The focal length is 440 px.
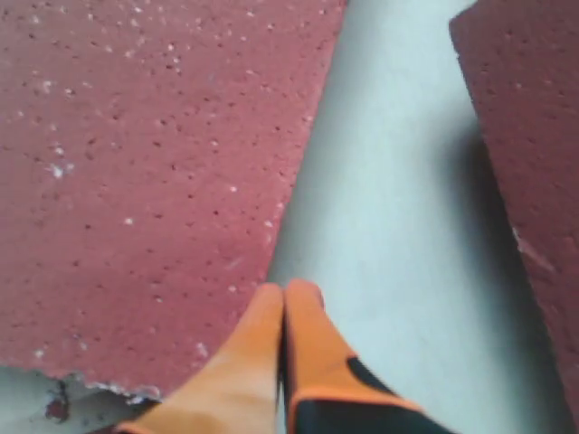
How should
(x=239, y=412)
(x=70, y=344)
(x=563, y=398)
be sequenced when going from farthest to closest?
(x=563, y=398)
(x=70, y=344)
(x=239, y=412)

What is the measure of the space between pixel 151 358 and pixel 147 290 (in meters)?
0.021

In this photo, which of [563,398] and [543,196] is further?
[563,398]

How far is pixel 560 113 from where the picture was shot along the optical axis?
5.64 inches

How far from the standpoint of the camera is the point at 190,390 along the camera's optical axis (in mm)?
69

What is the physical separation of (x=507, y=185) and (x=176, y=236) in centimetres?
11.6

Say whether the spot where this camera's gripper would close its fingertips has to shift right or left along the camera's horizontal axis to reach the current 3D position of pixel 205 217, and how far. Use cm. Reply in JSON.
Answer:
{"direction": "left", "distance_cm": 2.6}

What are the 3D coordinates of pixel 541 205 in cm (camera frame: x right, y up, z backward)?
(8.6, -0.2, -15.3)

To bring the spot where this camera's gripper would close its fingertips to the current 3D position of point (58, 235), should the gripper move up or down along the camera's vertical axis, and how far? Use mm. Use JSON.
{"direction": "up", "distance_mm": 20}

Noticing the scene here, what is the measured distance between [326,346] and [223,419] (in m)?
0.028

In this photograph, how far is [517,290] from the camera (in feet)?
0.671

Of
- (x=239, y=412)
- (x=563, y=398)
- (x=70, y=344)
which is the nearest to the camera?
(x=239, y=412)

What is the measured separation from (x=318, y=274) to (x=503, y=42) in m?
0.113

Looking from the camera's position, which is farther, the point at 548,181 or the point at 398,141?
the point at 398,141

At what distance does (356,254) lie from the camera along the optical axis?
19.8 cm

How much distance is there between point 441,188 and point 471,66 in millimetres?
62

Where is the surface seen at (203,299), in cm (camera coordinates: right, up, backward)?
(-2.7, -3.2, -14.1)

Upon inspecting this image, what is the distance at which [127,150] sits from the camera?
0.146m

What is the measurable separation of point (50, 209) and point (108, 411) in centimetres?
9.0

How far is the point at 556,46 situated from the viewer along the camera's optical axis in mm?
139

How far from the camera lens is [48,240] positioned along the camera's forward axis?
138 millimetres

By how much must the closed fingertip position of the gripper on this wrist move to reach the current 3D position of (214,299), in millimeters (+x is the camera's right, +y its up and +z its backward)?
(-23, 0, -21)

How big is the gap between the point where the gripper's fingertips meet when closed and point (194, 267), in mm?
38

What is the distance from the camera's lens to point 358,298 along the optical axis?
0.196 metres

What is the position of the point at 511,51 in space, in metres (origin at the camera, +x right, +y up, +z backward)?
(0.074, 0.049, -0.150)

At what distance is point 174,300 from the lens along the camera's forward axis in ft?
0.460

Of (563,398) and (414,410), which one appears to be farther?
(563,398)
